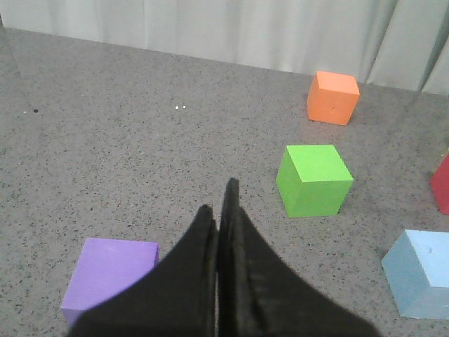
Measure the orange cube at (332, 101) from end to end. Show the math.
Actual size ≈ 7.9 cm
Edge pixels: (329, 122), (337, 73)
Apparent size = √((337 − 329)² + (122 − 73)²) = 50 px
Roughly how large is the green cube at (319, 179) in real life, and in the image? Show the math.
Actual size ≈ 9.4 cm
Edge pixels: (276, 181), (353, 179)
Apparent size = √((353 − 276)² + (181 − 179)²) = 77 px
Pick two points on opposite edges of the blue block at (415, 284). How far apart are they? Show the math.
Actual size ≈ 8.2 cm
Edge pixels: (415, 230), (415, 317)
Apparent size = 317 − 230 = 87 px
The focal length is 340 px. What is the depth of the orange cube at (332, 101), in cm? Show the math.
Distance = focal length × actual size / apparent size = 340 × 7.9 / 50 = 53.7 cm
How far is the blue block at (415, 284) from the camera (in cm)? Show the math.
Distance = focal length × actual size / apparent size = 340 × 8.2 / 87 = 32.0 cm
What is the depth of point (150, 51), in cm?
68.5
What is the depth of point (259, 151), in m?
0.492
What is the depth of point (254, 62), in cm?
68.7
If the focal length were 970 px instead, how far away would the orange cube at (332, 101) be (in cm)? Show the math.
Distance = focal length × actual size / apparent size = 970 × 7.9 / 50 = 153.3 cm
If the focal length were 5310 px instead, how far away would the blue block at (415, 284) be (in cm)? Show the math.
Distance = focal length × actual size / apparent size = 5310 × 8.2 / 87 = 500.5 cm
